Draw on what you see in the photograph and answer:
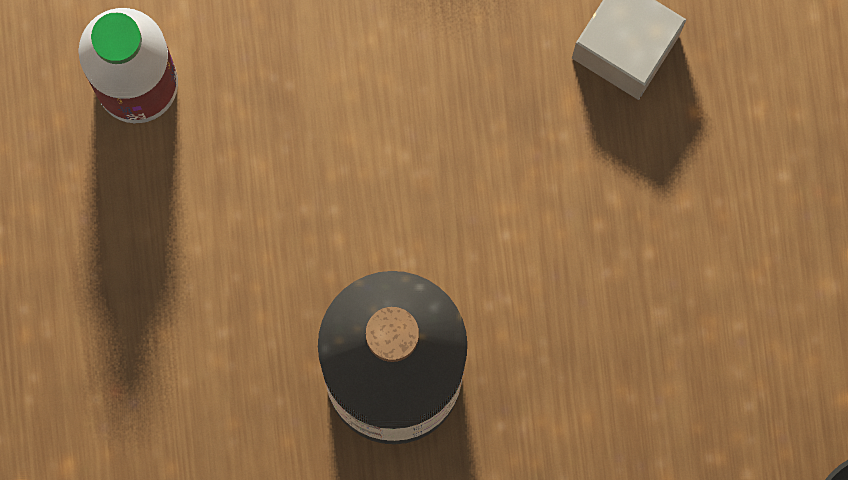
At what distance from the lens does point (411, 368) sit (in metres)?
2.092

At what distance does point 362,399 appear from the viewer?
212.1 cm

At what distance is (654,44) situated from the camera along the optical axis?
2.332 metres

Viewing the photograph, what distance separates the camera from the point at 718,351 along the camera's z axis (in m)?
2.372

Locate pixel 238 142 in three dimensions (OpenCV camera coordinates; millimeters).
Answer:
(-122, -64, 2386)

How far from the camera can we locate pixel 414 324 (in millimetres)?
2060

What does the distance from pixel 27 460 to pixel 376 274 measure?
13.43 inches

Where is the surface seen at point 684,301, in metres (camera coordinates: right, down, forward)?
(0.170, 0.040, 2.375)

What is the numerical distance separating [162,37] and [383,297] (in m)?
0.268

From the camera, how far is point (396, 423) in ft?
7.098

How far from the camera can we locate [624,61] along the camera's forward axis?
91.77 inches

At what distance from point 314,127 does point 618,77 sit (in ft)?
0.664

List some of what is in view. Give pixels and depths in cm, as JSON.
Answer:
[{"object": "bottle", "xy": [392, 356], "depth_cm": 205.8}]

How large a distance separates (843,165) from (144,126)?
0.459 m

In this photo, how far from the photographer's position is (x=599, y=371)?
237.0cm
